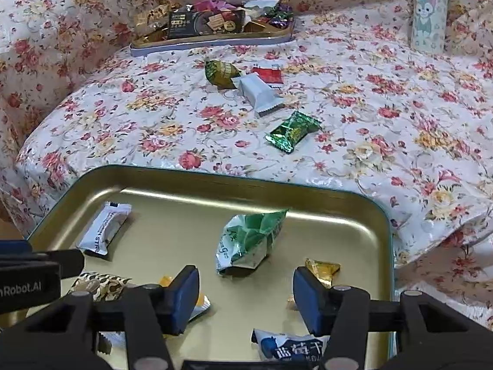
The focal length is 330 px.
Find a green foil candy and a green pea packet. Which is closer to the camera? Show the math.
Green foil candy: at (291, 131), depth: about 32.2 cm
Green pea packet: at (248, 237), depth: about 24.8 cm
Compare the depths: 24.8 < 32.2
Closer to the camera: green pea packet
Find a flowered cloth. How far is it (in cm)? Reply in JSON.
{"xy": [470, 142], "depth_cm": 30.3}
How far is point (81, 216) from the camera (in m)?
0.313
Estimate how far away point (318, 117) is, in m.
0.355
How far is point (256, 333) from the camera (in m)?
0.192
